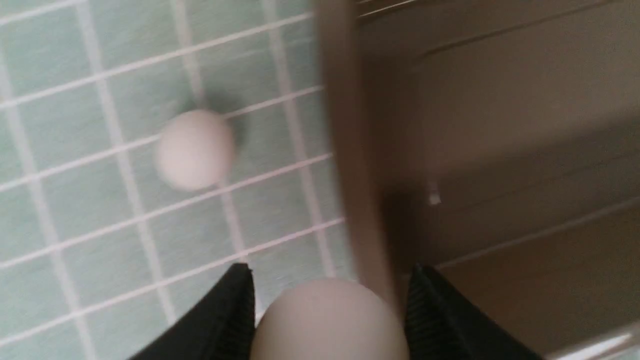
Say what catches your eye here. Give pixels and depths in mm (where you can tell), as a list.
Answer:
- held ball [327, 320]
- loose ball [194, 149]: 230 mm

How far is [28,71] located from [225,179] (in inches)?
4.66

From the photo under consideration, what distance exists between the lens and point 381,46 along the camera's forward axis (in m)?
0.265

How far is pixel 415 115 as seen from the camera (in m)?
0.274

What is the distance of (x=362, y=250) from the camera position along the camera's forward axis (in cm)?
19.2

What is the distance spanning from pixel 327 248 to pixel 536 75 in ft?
0.553

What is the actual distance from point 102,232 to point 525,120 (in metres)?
0.263

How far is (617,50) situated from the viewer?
288 millimetres

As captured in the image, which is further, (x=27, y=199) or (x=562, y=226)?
(x=562, y=226)

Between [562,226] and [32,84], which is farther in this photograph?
[562,226]

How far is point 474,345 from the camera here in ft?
0.258

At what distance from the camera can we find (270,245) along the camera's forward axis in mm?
272

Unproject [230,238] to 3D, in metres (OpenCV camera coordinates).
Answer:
(-0.055, 0.032, 0.269)

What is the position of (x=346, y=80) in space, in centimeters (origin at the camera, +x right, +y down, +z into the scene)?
(1.0, -4.2, 18.2)

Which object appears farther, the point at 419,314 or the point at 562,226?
the point at 562,226

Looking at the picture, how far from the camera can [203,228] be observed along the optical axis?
26.6 cm

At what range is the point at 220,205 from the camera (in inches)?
10.46

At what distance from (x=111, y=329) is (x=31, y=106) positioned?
133 mm
